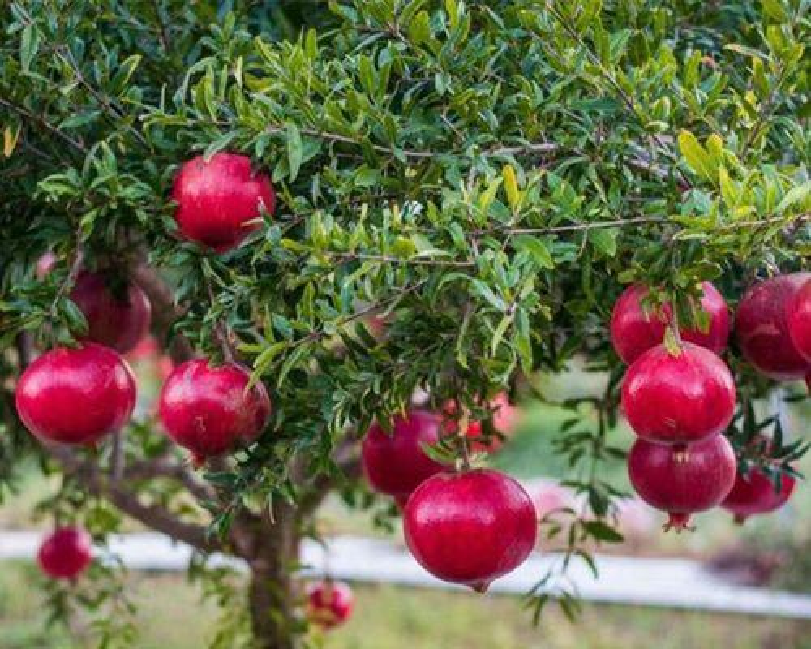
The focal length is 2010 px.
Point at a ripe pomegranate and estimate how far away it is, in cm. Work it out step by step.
Position in the image: (471, 526)
Opposite edges: (404, 526), (537, 526)
Size in pixels = 537 - 404 = 133 px
True size ≈ 9.2 cm
Depth = focal length * true size / size in pixels = 2010 * 9.2 / 133 = 139.0 cm
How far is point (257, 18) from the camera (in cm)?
166.1
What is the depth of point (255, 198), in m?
1.397
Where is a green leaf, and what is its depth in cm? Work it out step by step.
Position in the image: (294, 150)
Opposite edges: (294, 124), (294, 179)
Size in pixels = 179 - 124 = 55 px
True size ≈ 3.7 cm
Depth = focal length * true size / size in pixels = 2010 * 3.7 / 55 = 135.2 cm
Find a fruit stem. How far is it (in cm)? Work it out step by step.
Position in the image: (221, 330)
Opposite edges: (206, 276), (231, 364)
Size in pixels = sqrt((231 - 206)^2 + (364 - 276)^2) = 91 px
True size ≈ 6.5 cm
Depth = focal length * true size / size in pixels = 2010 * 6.5 / 91 = 143.6 cm
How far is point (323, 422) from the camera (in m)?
1.427
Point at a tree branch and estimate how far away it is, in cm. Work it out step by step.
Position in the image: (133, 502)
Opposite edges: (46, 446), (214, 550)
Size in pixels = sqrt((214 - 46)^2 + (550 - 446)^2) = 198 px
True size ≈ 21.4 cm
Depth = focal length * true size / size in pixels = 2010 * 21.4 / 198 = 217.2 cm
